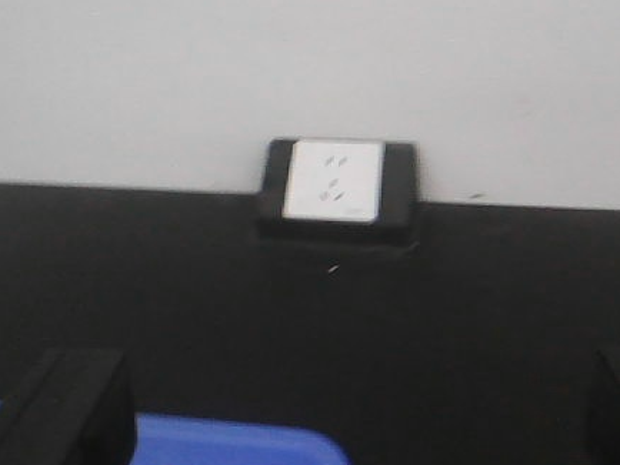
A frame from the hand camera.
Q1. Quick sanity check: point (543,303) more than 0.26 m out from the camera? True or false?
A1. True

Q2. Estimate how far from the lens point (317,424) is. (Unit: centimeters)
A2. About 49 cm

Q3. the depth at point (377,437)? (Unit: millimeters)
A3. About 471 mm

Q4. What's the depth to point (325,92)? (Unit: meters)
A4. About 0.70 m

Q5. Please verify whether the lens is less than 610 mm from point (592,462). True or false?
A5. True

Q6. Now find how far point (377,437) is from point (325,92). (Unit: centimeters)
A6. About 36 cm

